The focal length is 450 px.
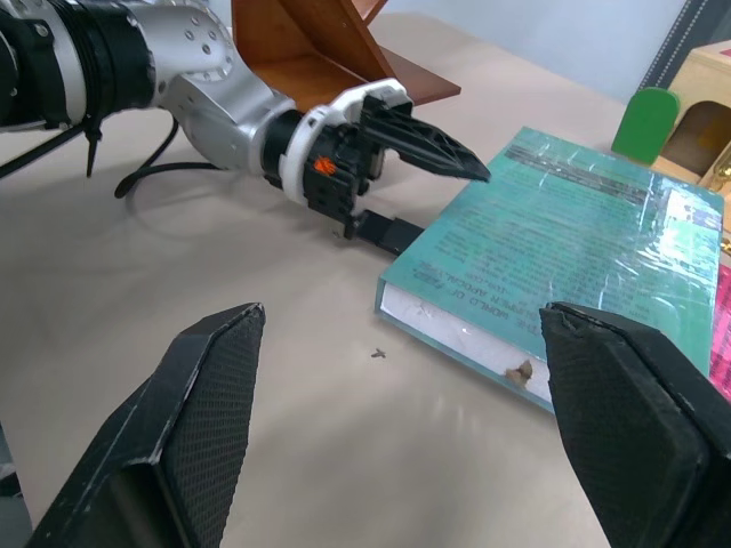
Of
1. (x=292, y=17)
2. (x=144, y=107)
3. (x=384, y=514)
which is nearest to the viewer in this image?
(x=384, y=514)

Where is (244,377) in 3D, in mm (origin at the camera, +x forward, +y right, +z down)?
(89, -22, 20)

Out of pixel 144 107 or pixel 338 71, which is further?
pixel 338 71

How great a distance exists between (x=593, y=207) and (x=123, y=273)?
12.74 inches

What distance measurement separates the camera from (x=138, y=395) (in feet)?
0.218

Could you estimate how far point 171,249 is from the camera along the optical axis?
0.308 meters

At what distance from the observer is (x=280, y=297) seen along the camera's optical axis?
0.286 metres

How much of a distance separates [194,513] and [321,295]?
22.8cm

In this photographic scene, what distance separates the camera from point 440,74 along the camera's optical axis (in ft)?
2.102

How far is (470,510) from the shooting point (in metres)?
0.204

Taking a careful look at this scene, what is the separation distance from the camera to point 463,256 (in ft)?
0.883

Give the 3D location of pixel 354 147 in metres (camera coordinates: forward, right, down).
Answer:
(0.284, -0.003, -0.080)

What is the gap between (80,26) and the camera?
22.7 centimetres

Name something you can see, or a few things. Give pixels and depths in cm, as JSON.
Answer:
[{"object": "book", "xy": [570, 240], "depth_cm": 28.6}]

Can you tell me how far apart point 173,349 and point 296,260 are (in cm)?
23.8

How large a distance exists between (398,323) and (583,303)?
10.4cm

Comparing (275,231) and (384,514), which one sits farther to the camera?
(275,231)

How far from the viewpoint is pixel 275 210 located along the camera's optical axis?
351 millimetres
